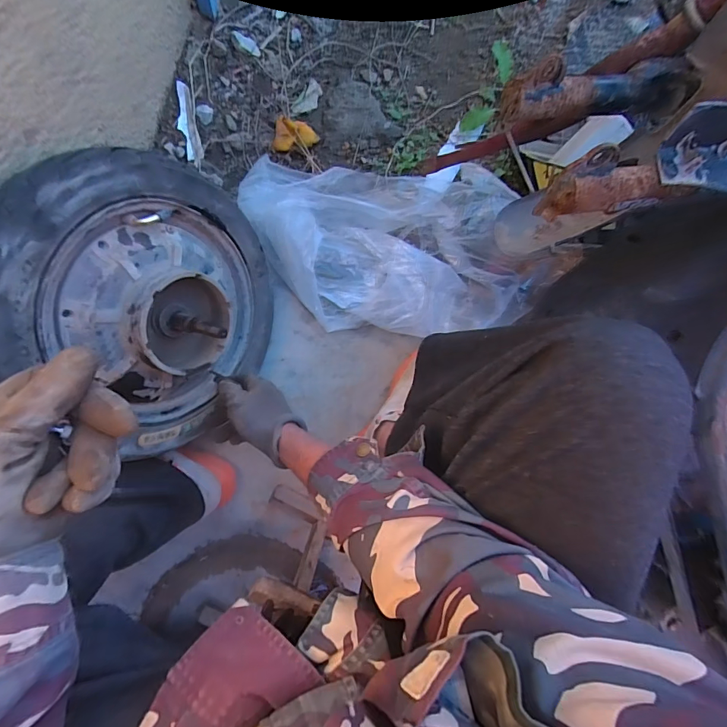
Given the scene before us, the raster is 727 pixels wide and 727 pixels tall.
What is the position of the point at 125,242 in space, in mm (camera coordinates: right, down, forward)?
(-259, -131, 452)

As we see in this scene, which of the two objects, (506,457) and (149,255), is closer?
(506,457)

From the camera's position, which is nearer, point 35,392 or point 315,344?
point 35,392

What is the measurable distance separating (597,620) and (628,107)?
1.645ft

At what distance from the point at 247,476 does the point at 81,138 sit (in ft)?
1.72

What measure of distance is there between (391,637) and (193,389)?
39.7 centimetres

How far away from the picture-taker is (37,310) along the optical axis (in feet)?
1.29

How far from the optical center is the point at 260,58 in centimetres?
72.5

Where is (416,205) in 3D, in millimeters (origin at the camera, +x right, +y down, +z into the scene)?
(83, -250, 660)

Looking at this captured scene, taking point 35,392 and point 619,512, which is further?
point 619,512

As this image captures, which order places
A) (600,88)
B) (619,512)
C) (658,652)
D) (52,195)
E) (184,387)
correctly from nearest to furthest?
(658,652)
(619,512)
(52,195)
(600,88)
(184,387)

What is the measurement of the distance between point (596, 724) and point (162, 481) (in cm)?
51.2

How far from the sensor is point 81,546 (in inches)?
15.59

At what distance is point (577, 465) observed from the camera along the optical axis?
282 mm

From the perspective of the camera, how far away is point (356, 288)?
0.70 m

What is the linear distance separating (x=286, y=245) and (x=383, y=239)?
6.73 inches

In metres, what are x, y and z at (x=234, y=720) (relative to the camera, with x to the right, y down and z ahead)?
(-0.089, 0.247, 0.288)

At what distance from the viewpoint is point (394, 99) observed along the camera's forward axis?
77.1 cm

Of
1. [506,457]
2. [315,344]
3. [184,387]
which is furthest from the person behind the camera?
[315,344]

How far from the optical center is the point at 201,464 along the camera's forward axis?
631 mm

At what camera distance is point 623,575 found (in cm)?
28.7

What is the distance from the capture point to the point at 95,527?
41.5cm

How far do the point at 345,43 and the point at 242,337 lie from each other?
58.4 cm
